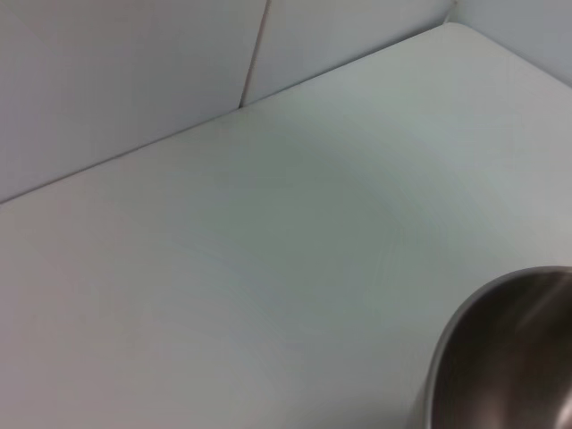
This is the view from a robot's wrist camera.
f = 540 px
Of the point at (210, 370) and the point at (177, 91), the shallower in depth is the point at (210, 370).
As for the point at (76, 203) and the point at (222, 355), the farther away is the point at (76, 203).
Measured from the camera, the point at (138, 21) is 301 millimetres away.
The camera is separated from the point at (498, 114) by 553 millimetres.
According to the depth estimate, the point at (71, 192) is 335 millimetres from the camera.
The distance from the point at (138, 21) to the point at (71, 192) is 110 millimetres.
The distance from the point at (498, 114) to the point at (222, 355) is 405 millimetres.
